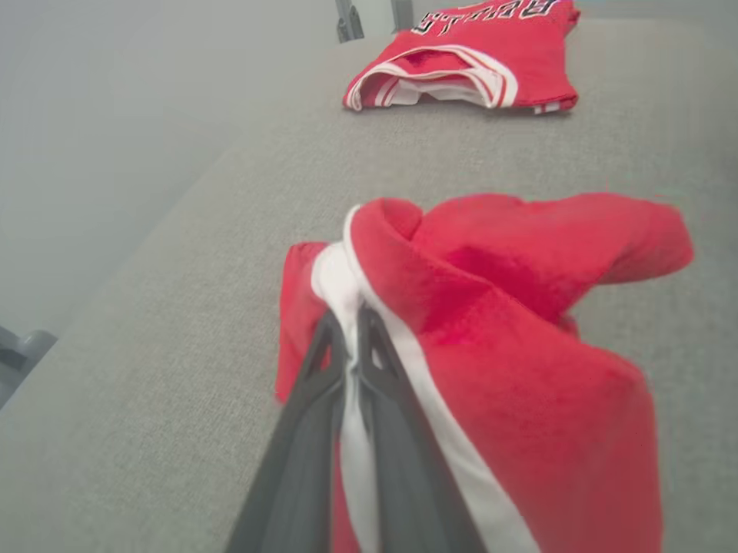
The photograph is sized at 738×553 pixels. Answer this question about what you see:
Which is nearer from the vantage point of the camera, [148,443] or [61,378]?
[148,443]

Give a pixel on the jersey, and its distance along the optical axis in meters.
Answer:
(474,53), 0.326 meters

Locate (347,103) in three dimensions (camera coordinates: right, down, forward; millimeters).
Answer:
(-21, -160, 356)

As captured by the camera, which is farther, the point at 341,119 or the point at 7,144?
the point at 7,144

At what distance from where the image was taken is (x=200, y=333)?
0.745 feet

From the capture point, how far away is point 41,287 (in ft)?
1.564

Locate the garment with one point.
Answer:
[506, 307]

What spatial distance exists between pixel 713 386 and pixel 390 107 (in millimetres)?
302

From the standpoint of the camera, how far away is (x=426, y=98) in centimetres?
33.8

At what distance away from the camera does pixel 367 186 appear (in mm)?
277

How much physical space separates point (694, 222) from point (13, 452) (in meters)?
0.423

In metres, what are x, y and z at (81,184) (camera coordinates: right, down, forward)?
(-0.390, -0.125, 0.499)

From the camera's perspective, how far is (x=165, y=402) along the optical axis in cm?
20.2

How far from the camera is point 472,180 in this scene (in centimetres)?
25.7

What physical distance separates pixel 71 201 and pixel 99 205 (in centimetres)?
3.7

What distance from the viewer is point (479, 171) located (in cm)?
26.2

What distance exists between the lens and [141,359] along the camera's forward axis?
226 mm

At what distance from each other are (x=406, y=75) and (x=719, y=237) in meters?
0.242

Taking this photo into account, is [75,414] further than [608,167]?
No
